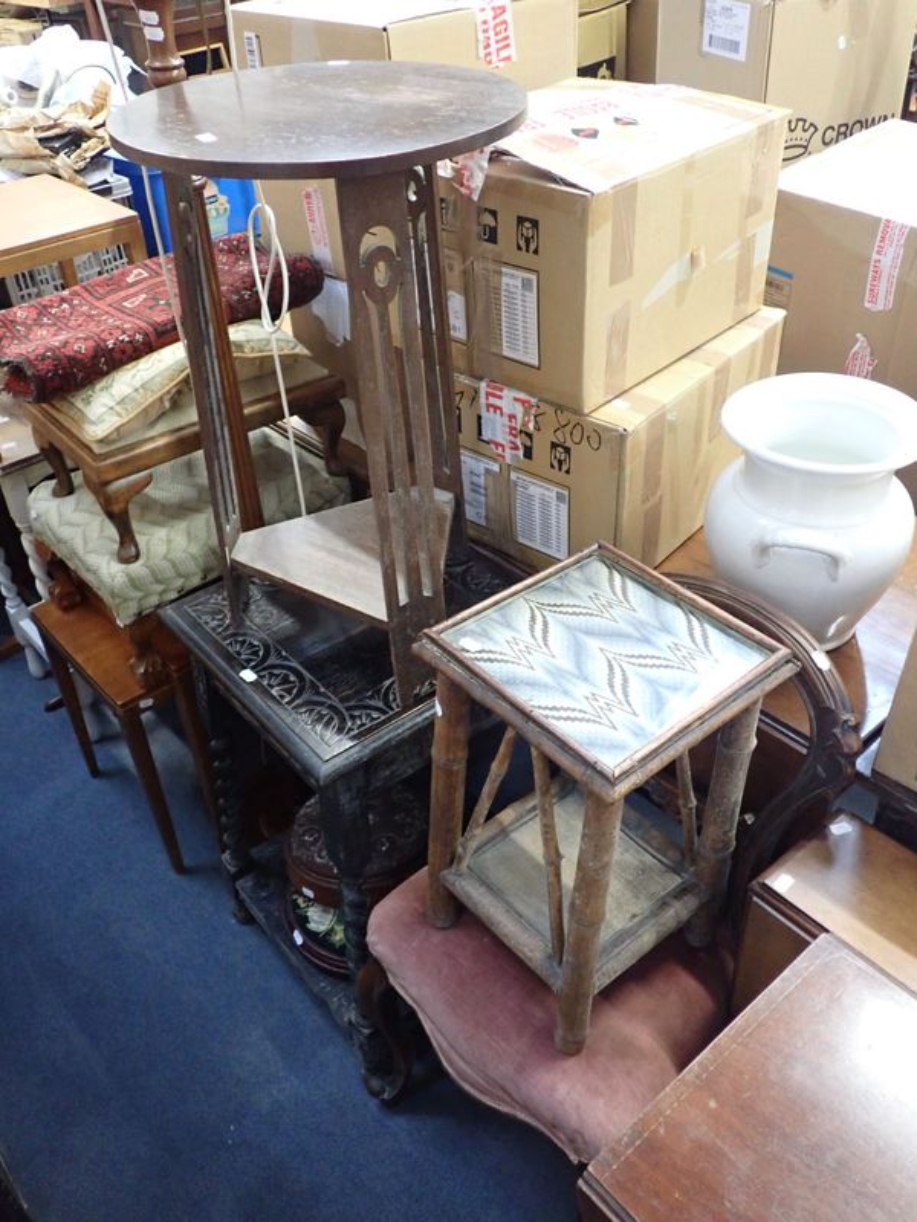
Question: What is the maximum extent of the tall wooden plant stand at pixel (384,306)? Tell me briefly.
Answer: Maybe 0.70 m.

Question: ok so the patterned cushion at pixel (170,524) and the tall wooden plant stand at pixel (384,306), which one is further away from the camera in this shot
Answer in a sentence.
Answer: The patterned cushion is more distant.

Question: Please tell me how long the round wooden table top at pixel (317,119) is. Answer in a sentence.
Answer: I'd say 0.42 m.

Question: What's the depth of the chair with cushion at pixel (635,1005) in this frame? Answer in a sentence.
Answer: Its depth is about 1.74 m.

